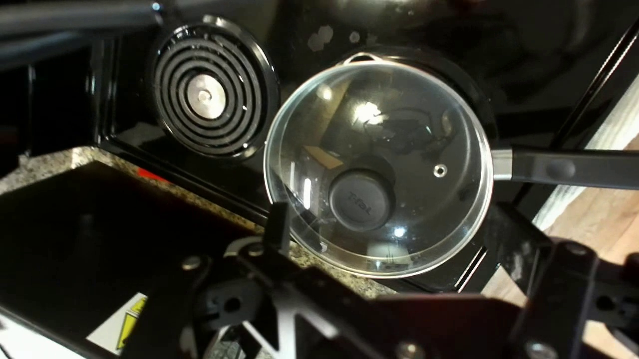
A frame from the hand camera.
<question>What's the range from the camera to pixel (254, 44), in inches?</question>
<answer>17 inches</answer>
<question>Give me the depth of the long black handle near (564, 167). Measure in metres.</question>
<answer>0.29 metres</answer>
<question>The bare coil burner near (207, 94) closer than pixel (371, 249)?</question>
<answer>No</answer>
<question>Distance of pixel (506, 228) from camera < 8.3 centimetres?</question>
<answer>No</answer>
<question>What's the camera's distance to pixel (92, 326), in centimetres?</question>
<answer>36 centimetres</answer>
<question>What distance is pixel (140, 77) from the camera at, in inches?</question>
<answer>19 inches</answer>
